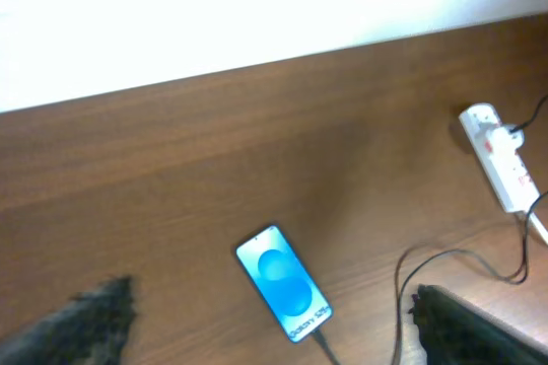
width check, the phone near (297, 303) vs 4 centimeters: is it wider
yes
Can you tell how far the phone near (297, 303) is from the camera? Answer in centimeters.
Looks like 47 centimeters.
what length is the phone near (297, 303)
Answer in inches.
I'd guess 6 inches.
